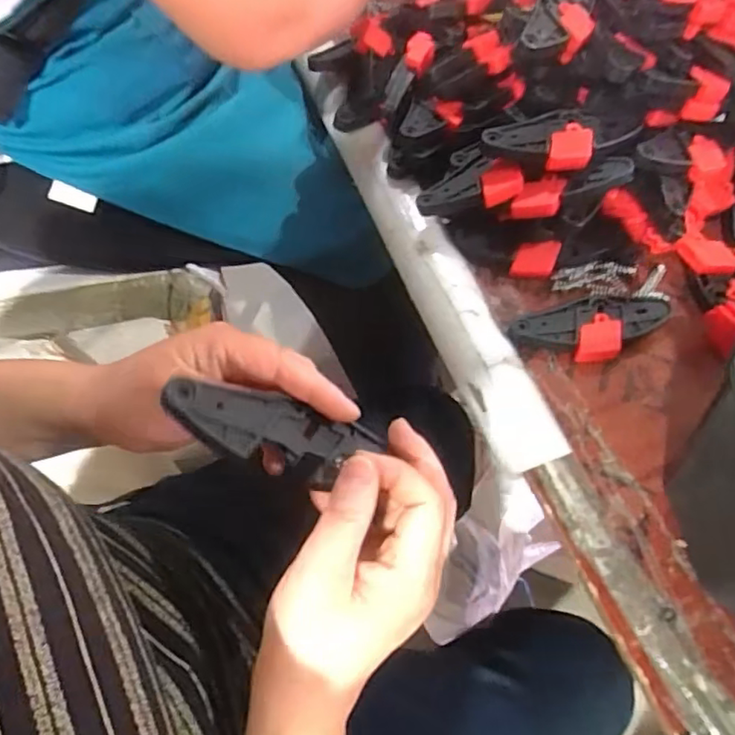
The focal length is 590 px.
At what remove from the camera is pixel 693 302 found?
0.47 m

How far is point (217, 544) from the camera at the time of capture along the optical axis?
0.47 metres

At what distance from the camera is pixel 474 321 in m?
0.43

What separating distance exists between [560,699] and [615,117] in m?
0.45

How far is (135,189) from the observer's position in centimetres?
47.3

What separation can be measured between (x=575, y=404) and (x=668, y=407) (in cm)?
6.7

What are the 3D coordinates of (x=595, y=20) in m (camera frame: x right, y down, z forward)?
(0.189, -0.287, 0.489)

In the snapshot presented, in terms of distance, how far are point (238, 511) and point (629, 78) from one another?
1.491 ft

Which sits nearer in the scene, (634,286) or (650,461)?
(650,461)

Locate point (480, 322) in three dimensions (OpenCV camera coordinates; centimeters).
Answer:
(8.3, -3.3, 43.6)

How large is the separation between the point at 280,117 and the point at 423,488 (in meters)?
0.39

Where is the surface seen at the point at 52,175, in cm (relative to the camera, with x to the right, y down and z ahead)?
(-23.8, -14.5, 44.6)

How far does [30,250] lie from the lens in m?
0.52

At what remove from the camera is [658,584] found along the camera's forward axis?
0.36m

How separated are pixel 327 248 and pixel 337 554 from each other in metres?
0.39

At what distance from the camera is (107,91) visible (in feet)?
1.44

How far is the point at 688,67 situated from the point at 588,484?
32.5cm

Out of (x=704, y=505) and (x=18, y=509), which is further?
(x=704, y=505)

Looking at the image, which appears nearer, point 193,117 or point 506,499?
point 193,117

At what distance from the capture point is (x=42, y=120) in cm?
42.7

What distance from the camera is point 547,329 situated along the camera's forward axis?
1.432ft

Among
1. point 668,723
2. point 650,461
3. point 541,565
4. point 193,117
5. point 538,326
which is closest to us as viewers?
point 668,723

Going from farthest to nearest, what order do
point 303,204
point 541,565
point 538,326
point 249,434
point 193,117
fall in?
point 541,565
point 303,204
point 193,117
point 538,326
point 249,434
